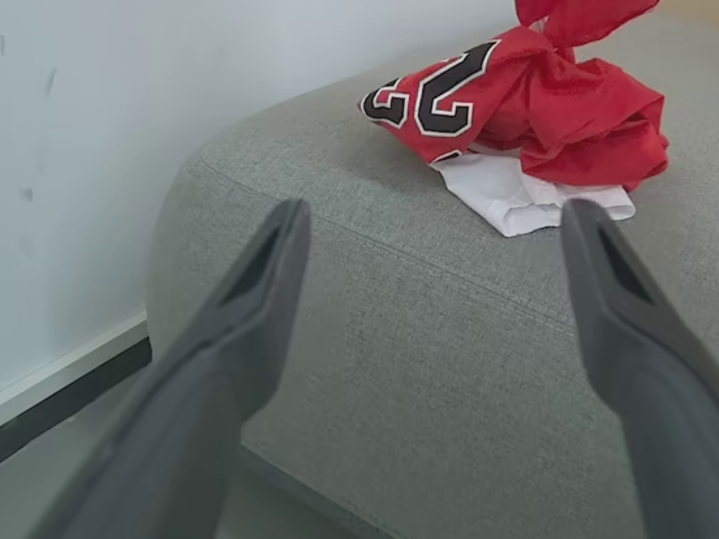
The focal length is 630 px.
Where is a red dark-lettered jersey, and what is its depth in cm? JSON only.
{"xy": [512, 96], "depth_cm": 41.2}
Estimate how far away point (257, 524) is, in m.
0.55
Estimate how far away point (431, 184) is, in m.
0.45
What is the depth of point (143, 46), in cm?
55.8
